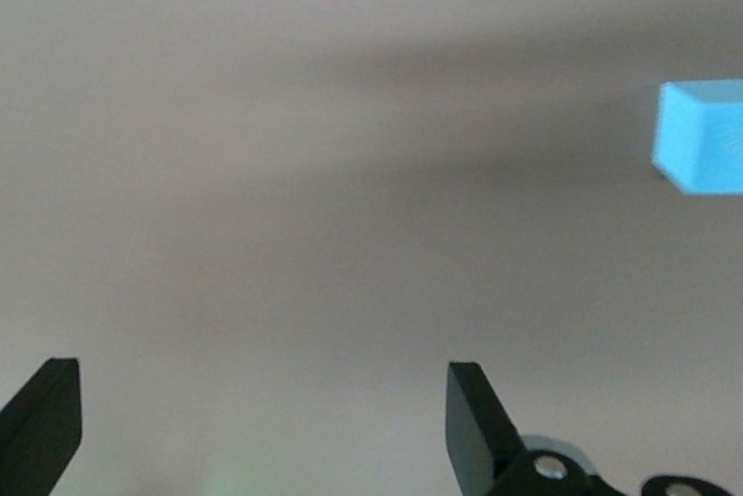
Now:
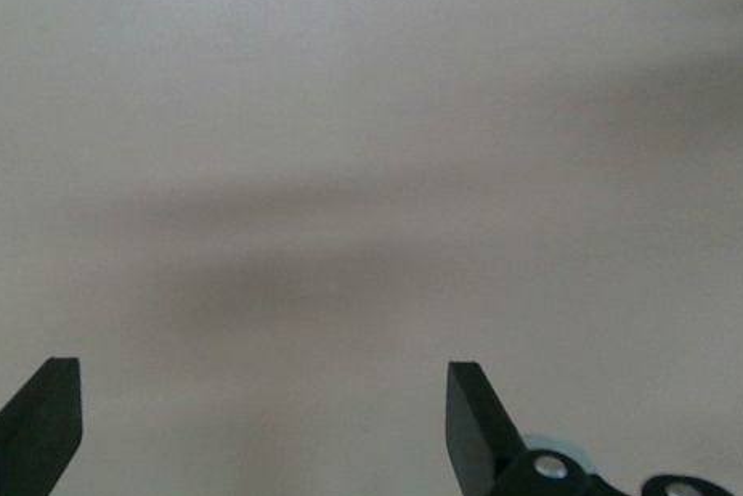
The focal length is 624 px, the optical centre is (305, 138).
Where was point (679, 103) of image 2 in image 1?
[567, 62]
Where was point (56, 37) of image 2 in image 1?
out of view
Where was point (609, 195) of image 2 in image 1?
[470, 174]
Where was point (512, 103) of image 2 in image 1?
[341, 60]
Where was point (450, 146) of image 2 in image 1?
[268, 111]
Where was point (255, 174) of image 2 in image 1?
[57, 136]
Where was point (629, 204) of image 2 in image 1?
[498, 187]
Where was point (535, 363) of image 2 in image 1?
[386, 354]
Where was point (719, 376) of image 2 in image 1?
[614, 388]
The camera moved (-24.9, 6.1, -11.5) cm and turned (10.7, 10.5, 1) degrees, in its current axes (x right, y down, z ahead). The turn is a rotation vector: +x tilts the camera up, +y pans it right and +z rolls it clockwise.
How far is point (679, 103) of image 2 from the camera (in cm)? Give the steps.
Same point in image 1: (567, 62)
Lens distortion: small
With the camera's turn undone = (567, 62) rotated by (-10.7, -10.5, -1) degrees = (439, 177)
Parallax in x = 439 - 679 = -240 px
Pixels from centre = 439 - 305 = 134 px
Depth = (focal length * move right - pixels from centre * move ahead) / parallax = (624 * (-24.9) - 134 * (-11.5)) / (-240) = (-15537.6 - (-1541)) / (-240) = -13996.6 / (-240) = 58.3 cm
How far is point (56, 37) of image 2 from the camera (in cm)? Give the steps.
Same point in image 1: out of view, so can't triangulate
Depth ≈ 55.2 cm
